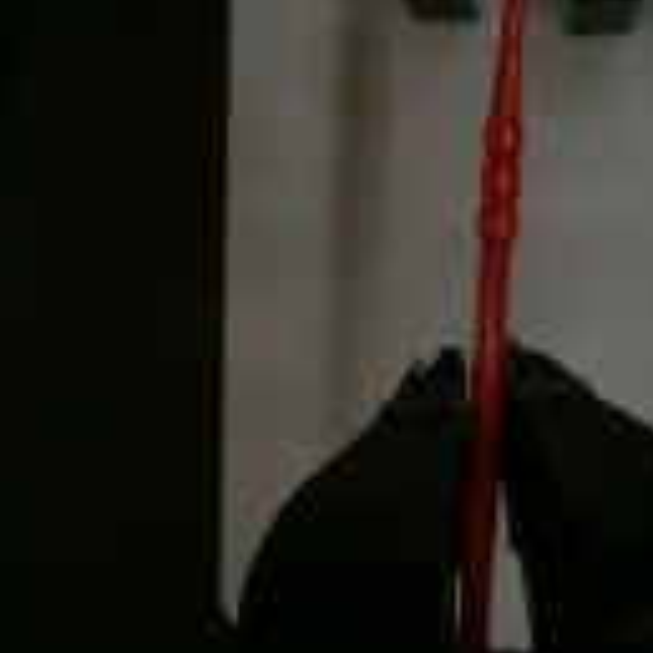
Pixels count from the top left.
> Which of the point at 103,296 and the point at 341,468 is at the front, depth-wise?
point at 341,468
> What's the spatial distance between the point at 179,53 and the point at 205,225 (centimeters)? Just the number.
4.7
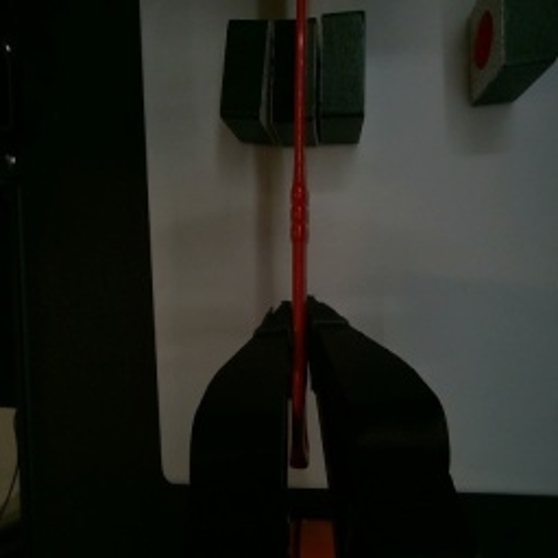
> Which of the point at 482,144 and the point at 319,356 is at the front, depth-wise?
point at 319,356
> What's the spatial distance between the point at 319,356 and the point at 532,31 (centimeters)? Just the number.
13.2
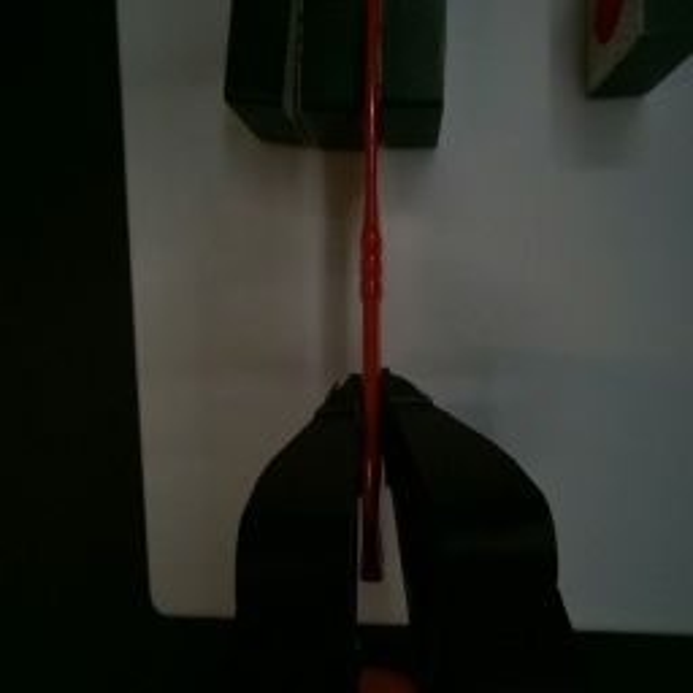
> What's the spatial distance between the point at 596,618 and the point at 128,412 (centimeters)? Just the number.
19.7
